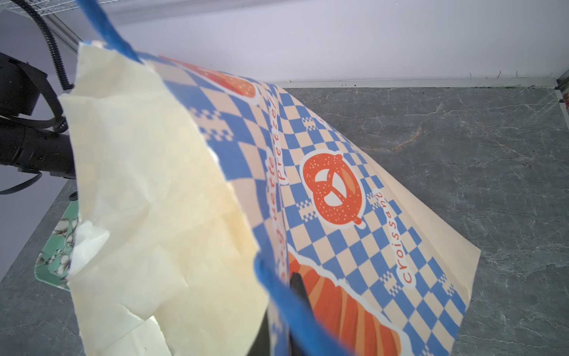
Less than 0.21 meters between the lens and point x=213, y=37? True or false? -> False.
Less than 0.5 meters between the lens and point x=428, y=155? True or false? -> True.
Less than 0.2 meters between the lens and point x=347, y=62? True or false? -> False.
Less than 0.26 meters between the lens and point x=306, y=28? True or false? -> False.
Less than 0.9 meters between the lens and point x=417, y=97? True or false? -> True.
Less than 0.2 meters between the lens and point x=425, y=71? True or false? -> False.
